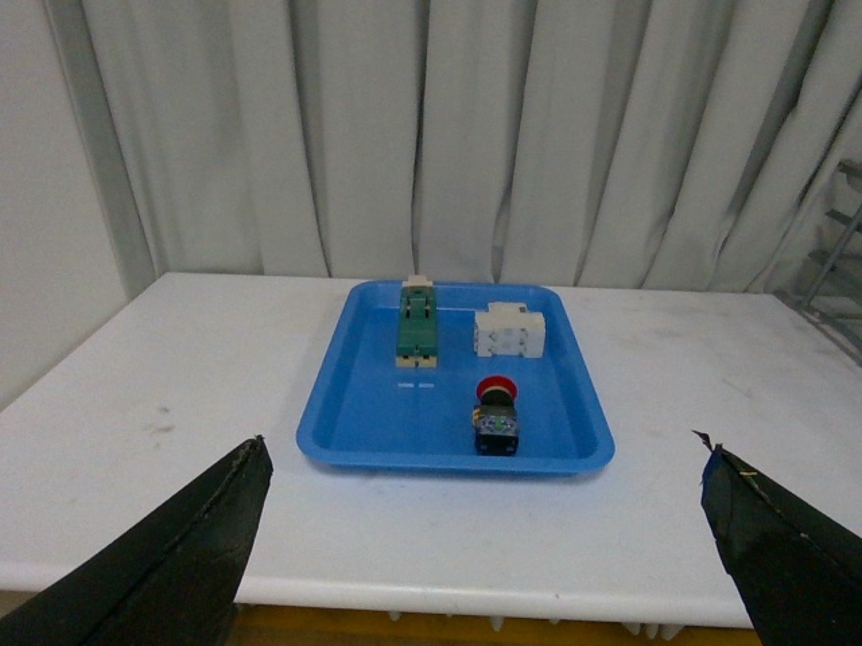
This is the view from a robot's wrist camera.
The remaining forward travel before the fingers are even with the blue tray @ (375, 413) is 32.6 cm.
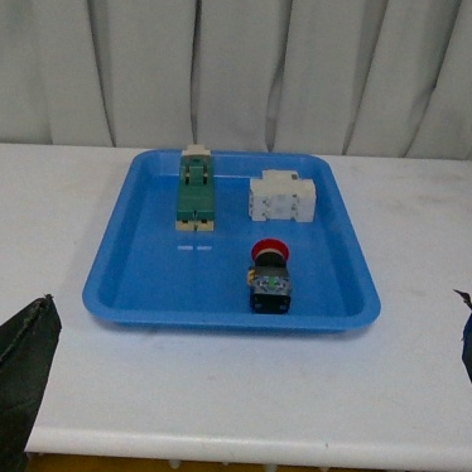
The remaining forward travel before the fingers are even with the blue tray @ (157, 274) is 32.6 cm.
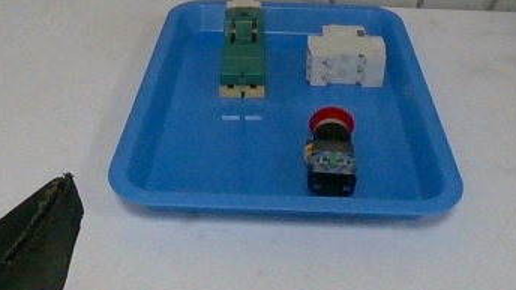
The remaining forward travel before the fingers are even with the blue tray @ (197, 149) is 32.7 cm.
